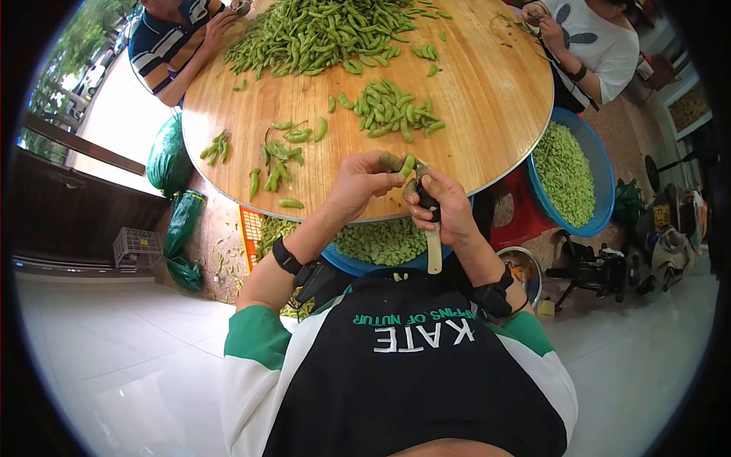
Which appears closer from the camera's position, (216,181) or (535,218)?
(216,181)

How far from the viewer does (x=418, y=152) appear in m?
0.41

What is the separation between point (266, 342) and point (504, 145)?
51.6cm

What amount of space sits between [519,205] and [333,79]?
693mm

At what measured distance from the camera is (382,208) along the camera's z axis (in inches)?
15.63

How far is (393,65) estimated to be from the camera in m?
0.44

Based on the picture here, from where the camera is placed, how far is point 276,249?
0.33 meters

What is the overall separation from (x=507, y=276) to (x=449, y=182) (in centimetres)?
18.2

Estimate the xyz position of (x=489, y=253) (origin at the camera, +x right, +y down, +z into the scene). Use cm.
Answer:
(18.5, 5.0, 32.4)

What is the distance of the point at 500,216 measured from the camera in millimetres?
1118

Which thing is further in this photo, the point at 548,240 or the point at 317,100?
the point at 548,240

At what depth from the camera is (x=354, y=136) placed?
42.4 centimetres

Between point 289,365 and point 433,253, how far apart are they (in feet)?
0.83

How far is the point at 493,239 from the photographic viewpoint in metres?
0.96

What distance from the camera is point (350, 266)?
52.3cm

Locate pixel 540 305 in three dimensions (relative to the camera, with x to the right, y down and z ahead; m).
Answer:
(0.948, 0.471, 0.979)

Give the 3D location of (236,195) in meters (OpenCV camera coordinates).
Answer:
(-0.277, -0.052, 0.430)

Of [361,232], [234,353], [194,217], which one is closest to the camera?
[234,353]

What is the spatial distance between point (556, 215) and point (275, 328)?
702 mm

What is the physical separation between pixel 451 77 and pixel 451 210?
333 mm

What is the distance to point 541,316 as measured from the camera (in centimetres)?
95.2

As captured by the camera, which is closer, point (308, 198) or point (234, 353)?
point (234, 353)

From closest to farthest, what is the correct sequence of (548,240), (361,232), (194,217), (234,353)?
(234,353), (361,232), (548,240), (194,217)
